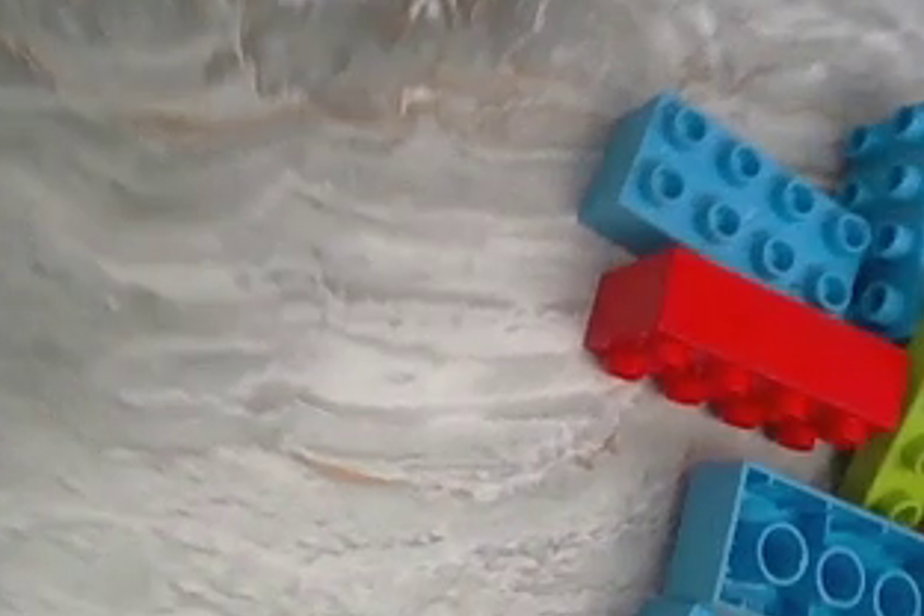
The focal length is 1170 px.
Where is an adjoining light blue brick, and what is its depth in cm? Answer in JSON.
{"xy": [777, 552], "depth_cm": 25.5}
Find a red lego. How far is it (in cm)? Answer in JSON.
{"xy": [735, 350], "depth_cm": 24.5}
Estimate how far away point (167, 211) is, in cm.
24.1
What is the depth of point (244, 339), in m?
0.240
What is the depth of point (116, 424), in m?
0.228
